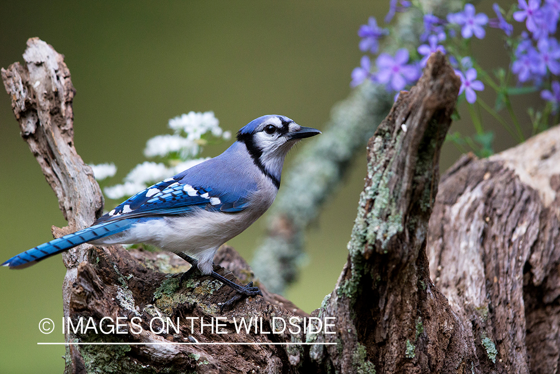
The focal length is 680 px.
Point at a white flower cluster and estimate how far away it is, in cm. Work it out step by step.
Pixel: (167, 147)
Opposite edges: (110, 198), (216, 118)
Span in the image = sqrt((216 - 110)^2 + (198 - 118)^2) = 133 px
Real span: about 11.0 cm
Depth = focal length * real span / span in the image = 680 * 11.0 / 133 = 56.2 cm
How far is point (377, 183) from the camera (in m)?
0.383
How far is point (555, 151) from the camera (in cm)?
61.1
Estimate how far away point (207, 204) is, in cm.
48.0
